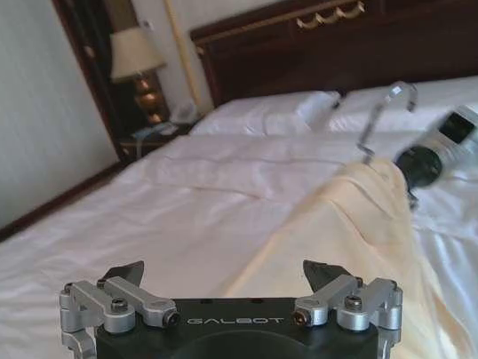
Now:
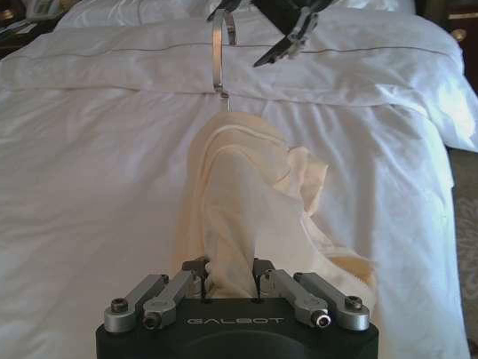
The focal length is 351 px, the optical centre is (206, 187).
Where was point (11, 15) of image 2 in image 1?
[159, 119]
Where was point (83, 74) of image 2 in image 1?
[213, 177]
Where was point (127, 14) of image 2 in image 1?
[254, 125]
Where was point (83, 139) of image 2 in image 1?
[207, 238]
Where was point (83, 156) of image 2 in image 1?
[207, 255]
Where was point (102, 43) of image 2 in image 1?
[231, 150]
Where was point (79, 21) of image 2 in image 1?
[212, 128]
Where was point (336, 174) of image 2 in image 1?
[462, 317]
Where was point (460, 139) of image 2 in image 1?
out of view
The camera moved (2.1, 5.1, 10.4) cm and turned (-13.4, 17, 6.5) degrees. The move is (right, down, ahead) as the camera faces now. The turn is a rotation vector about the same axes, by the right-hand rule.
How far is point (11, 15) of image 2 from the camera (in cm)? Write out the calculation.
In image 1: (159, 119)
Lens distortion: small
Without the rotation = (159, 119) rotated by (13.4, -17, -6.5) degrees = (22, 30)
Shift in y = 30 - 15 = 15 px
Pixels from centre = 30 - 187 = -157 px
Depth = (focal length × move down - pixels from centre × move ahead) / shift = (351 × 5.1 - (-157) × 10.4) / 15 = (1790.1 - (-1632.8)) / 15 = 3422.9 / 15 = 228.2 cm
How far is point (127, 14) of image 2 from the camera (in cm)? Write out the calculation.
In image 1: (254, 125)
Lens distortion: small
Without the rotation = (254, 125) rotated by (13.4, -17, -6.5) degrees = (135, 34)
Shift in y = 34 - 14 = 20 px
Pixels from centre = 34 - 187 = -153 px
Depth = (focal length × move down - pixels from centre × move ahead) / shift = (351 × 5.1 - (-153) × 10.4) / 20 = (1790.1 - (-1591.2)) / 20 = 3381.3 / 20 = 169.1 cm
